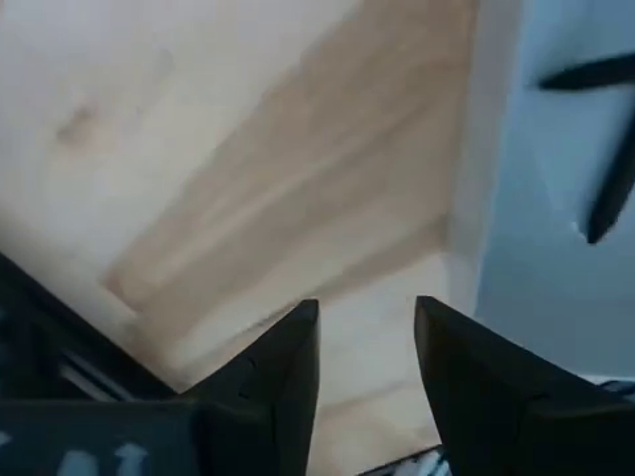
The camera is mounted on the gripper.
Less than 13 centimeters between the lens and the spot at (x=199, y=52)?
No.
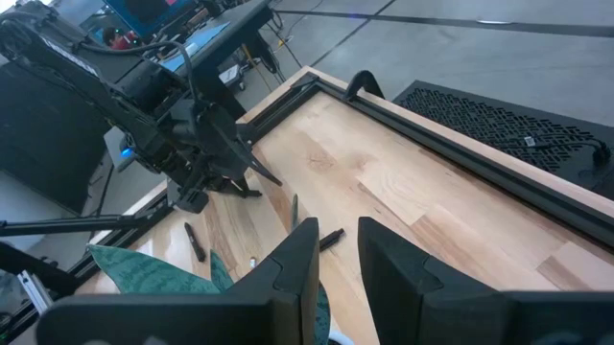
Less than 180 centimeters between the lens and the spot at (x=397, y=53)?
No.
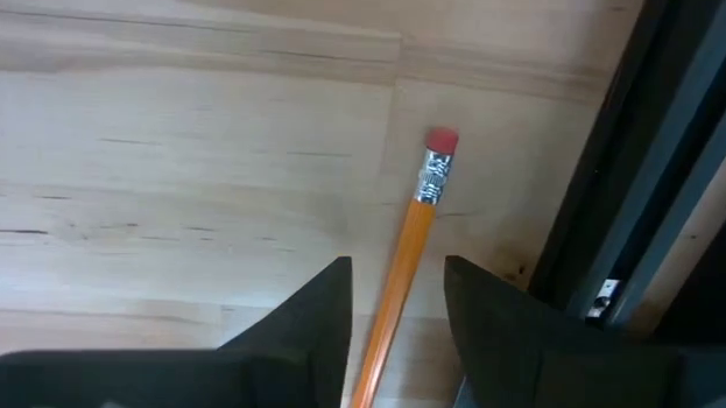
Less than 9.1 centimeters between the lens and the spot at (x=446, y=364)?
No.
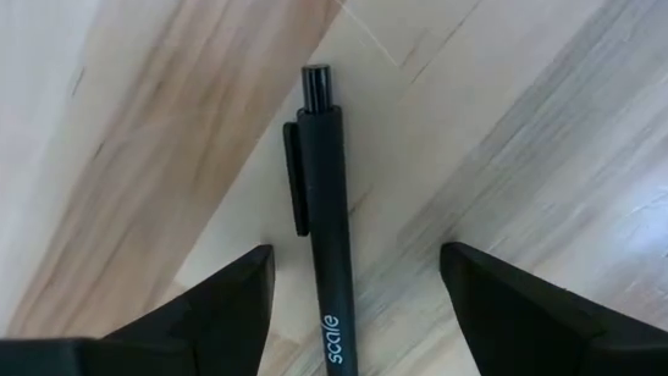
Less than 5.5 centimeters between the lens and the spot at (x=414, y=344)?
No.
